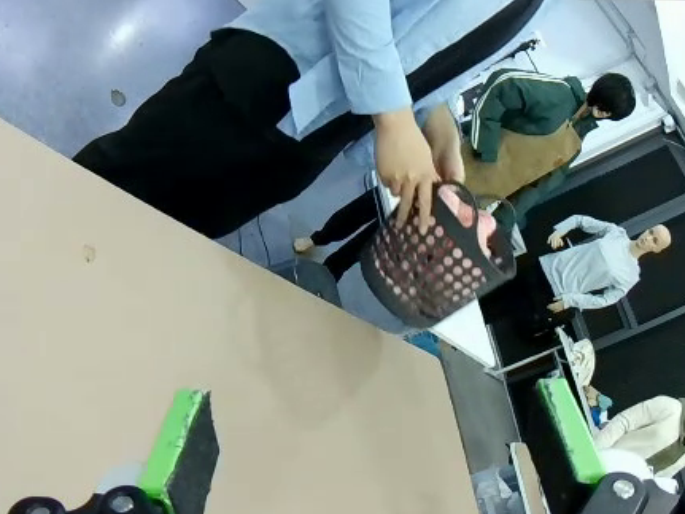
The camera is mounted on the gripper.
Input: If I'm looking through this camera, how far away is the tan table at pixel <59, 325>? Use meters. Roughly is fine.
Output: Approximately 0.5 metres.
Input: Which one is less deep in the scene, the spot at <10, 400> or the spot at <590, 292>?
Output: The spot at <10, 400>.
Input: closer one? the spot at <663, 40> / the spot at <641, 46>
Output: The spot at <663, 40>.
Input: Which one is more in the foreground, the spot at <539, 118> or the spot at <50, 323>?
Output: The spot at <50, 323>.
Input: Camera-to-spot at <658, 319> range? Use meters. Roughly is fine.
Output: Approximately 4.5 metres.
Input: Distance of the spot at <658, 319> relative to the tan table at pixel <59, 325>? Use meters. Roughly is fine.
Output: Approximately 5.0 metres.
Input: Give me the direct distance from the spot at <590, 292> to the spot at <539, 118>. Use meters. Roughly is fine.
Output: Approximately 1.4 metres.
